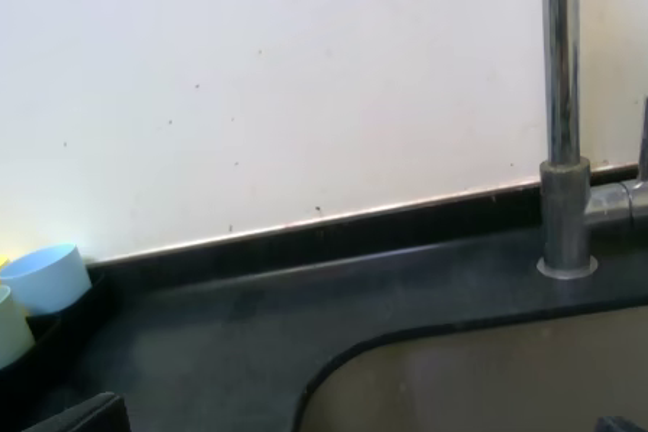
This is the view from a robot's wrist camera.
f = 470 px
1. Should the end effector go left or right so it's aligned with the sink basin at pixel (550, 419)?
right
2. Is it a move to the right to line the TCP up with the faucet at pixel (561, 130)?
yes
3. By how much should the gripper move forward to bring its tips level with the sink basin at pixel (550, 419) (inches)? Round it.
6
